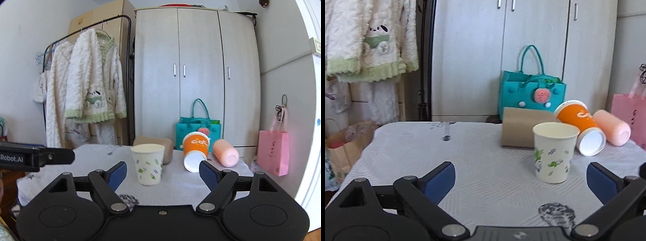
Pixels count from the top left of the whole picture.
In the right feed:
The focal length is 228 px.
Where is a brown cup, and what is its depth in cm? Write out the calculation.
Position in the image: (525, 128)
Edges: (527, 148), (531, 108)
Apparent size = √((531 − 527)² + (148 − 108)²) = 40 px
Actual size ≈ 7.5 cm
Depth = focal length × actual size ÷ apparent size = 228 × 7.5 ÷ 40 = 42.8 cm
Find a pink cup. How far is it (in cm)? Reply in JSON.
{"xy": [613, 126], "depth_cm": 48.4}
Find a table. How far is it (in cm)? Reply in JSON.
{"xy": [455, 155], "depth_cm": 38.3}
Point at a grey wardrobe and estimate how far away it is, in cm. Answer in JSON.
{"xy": [531, 0], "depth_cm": 104.7}
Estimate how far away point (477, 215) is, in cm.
25.2
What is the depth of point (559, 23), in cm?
112.5
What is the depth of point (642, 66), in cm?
99.6
